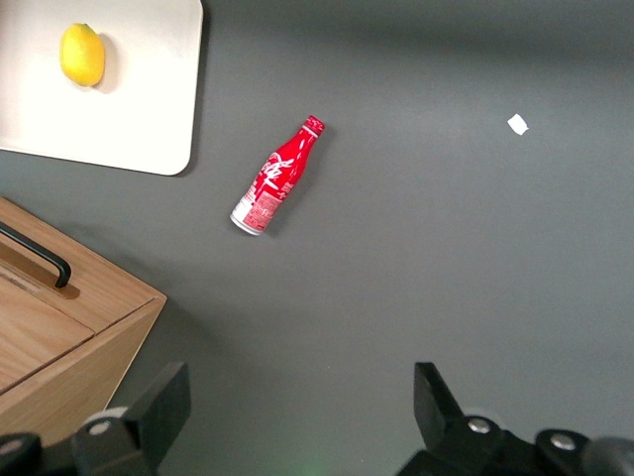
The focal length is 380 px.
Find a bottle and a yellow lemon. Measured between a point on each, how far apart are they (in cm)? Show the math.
Bottle: pixel (280, 174), depth ≈ 52.6 cm
Yellow lemon: pixel (82, 52), depth ≈ 51.6 cm
Difference in the image plane ≈ 31.7 cm
Depth difference = 52.6 - 51.6 = 1.0 cm
Straight-line distance = √(difference in the image plane² + depth difference²) = √(31.7² + 1.0²) = 31.7 cm
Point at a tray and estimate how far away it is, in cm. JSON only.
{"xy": [131, 123], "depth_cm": 57.4}
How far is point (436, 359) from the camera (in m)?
0.612
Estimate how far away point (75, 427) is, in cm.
53.3
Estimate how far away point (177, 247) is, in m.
0.601
